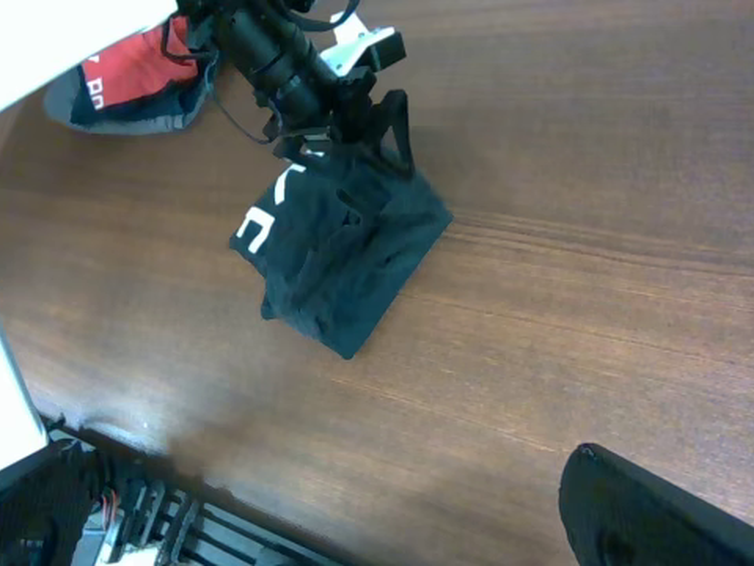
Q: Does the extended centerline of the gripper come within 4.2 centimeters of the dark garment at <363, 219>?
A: no
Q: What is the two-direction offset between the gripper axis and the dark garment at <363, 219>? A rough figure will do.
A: right 1 inch and down 3 inches
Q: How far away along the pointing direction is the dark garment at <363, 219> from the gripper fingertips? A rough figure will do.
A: 16 inches
